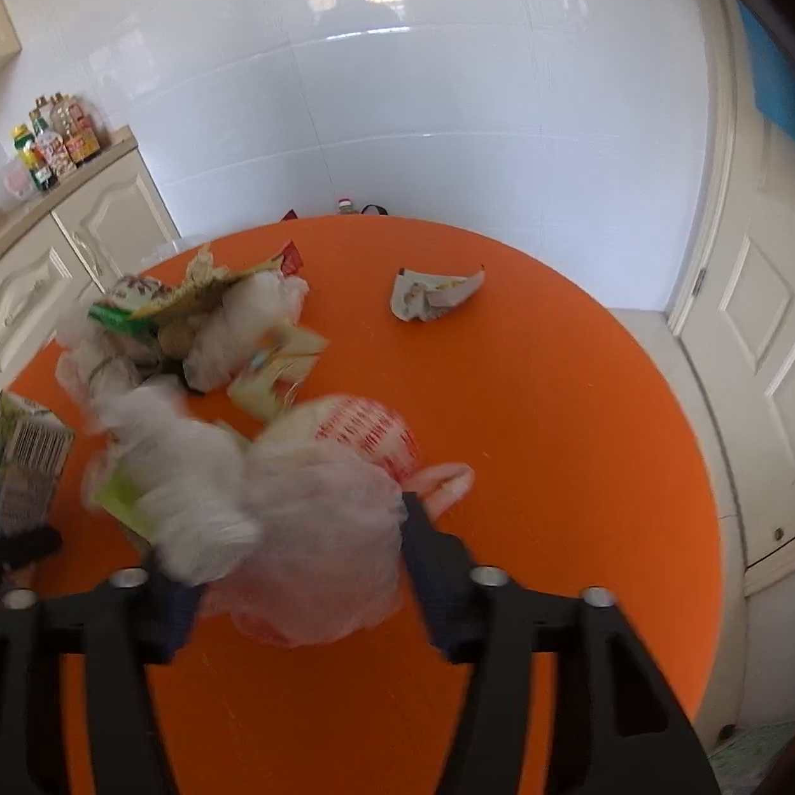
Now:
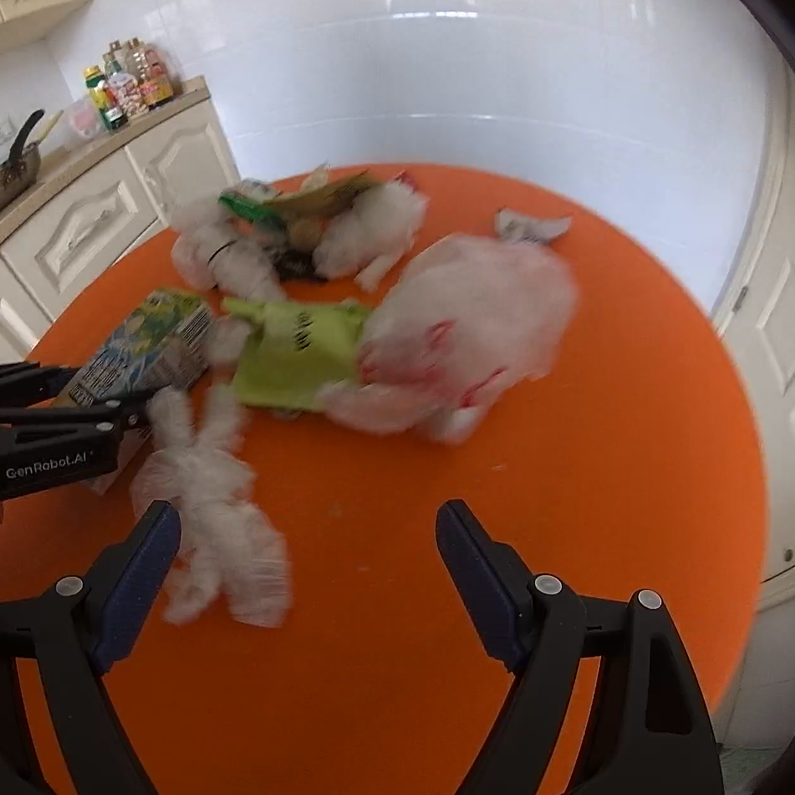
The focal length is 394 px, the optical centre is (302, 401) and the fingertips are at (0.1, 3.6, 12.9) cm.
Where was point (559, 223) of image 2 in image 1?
[468, 282]
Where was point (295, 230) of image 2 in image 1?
[165, 338]
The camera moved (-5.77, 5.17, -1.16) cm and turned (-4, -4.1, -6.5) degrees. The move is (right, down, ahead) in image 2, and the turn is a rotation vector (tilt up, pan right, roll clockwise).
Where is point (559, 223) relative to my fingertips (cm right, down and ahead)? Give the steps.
Same point in image 1: (468, 282)
Lens distortion: too large to triangulate
Depth by eye ~ 21.6 cm
Right of the camera ~ 18.5 cm
Down from the camera ~ -12.8 cm
Offset = (right, down, depth) - fingertips = (18.5, -12.8, 21.6) - (0.1, 3.6, 12.9) = (18.4, -16.4, 8.7) cm
Would the fingertips close on that exact spot? no
